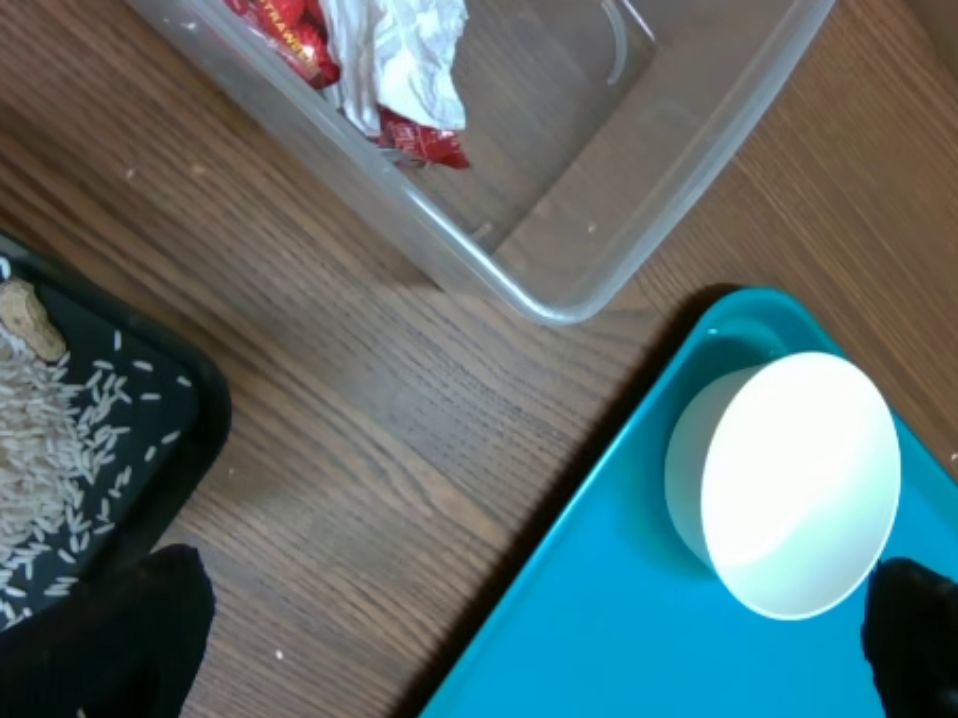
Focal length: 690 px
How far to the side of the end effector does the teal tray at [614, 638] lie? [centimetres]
My estimate is 3.6 centimetres to the right.
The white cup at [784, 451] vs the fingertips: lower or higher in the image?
In the image, the white cup at [784, 451] appears higher than the fingertips.
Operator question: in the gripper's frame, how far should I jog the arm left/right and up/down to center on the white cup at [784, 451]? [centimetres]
You'd move 12.2 centimetres to the right and 12.9 centimetres down.
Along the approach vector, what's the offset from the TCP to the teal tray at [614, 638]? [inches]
6.2 inches more.
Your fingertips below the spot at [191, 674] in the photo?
No.
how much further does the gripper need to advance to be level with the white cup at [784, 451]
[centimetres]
Approx. 21.4 centimetres.
